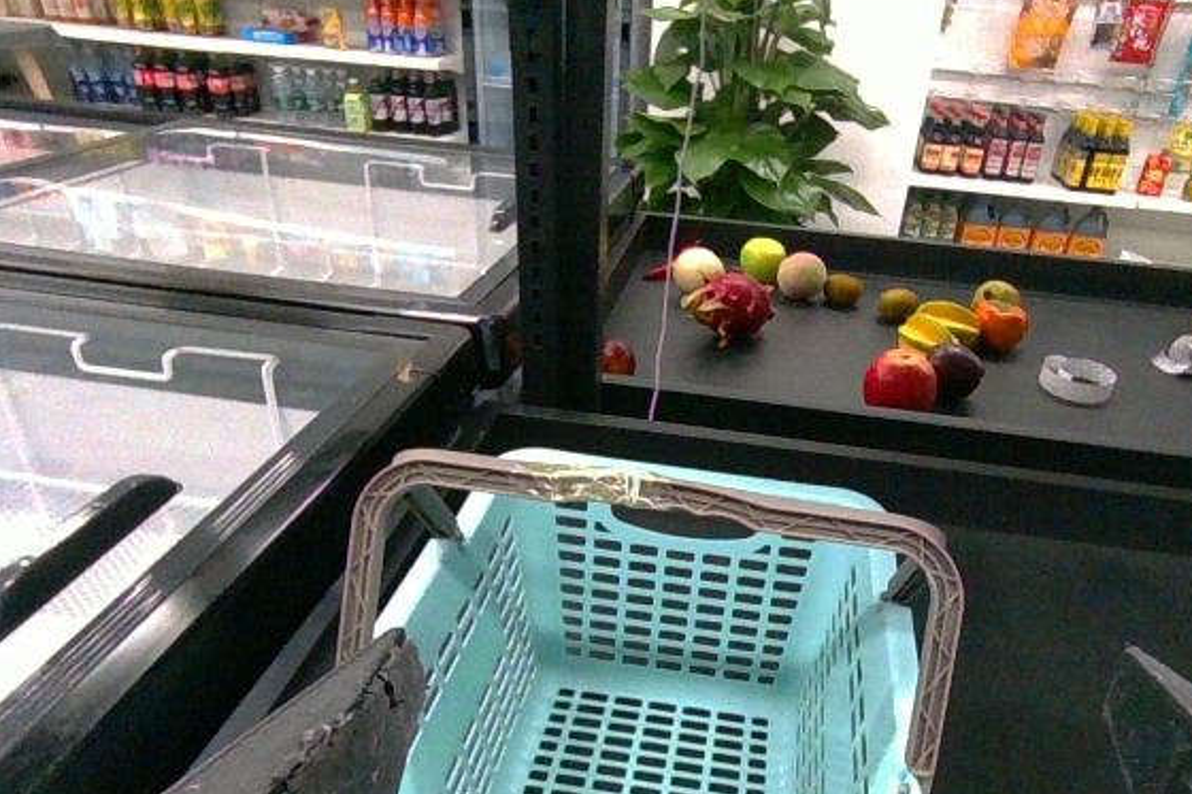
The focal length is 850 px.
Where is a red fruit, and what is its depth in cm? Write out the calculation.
Pixel: (899, 382)
Edges: (865, 379), (937, 379)
Size in pixels = 937 - 865 = 72 px
True size ≈ 9.5 cm
Distance from the camera = focal length · true size / size in pixels = 850 · 9.5 / 72 = 112.2 cm
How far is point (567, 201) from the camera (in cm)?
85.3
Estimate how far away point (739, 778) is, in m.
0.640
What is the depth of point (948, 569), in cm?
38.0
